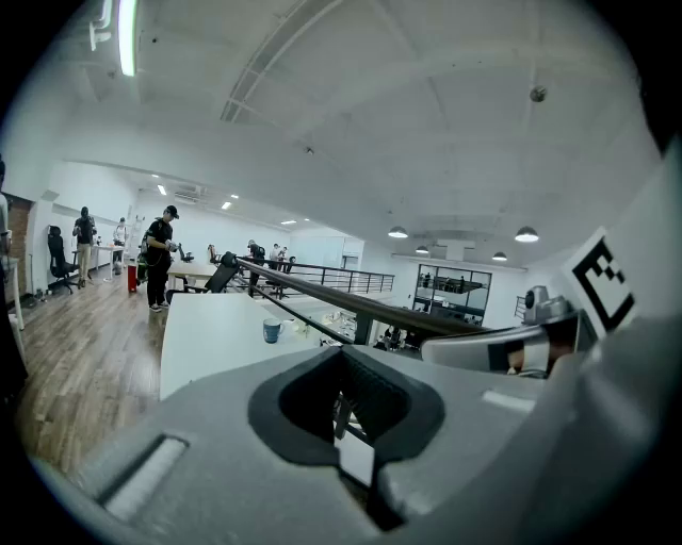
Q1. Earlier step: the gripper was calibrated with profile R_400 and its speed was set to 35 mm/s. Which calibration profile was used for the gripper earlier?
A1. Profile R_400

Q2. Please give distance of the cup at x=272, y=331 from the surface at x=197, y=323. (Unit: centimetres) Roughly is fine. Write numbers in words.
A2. Thirty-four centimetres

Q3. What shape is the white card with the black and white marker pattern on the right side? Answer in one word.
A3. Square

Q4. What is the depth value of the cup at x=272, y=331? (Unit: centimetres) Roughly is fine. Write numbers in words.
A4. Fifty-eight centimetres

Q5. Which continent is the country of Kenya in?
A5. Kenya is in Africa.

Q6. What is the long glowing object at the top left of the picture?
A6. A ceiling light

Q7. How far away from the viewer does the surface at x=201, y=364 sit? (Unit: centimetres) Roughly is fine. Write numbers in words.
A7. Thirty-five centimetres

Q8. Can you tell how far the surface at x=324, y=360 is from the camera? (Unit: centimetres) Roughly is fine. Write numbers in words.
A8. Nine centimetres

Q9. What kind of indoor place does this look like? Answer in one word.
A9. Office

